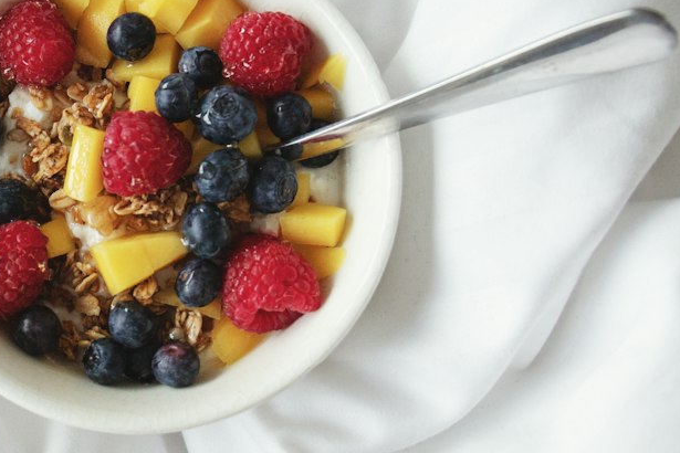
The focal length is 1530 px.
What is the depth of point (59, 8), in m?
0.438
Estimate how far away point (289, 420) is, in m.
0.442
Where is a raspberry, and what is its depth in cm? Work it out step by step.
Location: (267, 284)
Edge pixels: (229, 260), (315, 311)
Size in the image = √((315 − 229)² + (311 − 260)²) = 100 px
Real size ≈ 2.7 cm
Depth = focal length × real size ÷ size in the image = 1530 × 2.7 ÷ 100 = 41.3 cm
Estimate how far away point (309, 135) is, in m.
0.420
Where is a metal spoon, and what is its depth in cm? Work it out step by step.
Location: (511, 77)
Edge pixels: (279, 150), (670, 24)
Size in the image = √((670 − 279)² + (150 − 24)²) = 411 px
Real size ≈ 10.1 cm
Depth = focal length × real size ÷ size in the image = 1530 × 10.1 ÷ 411 = 37.6 cm
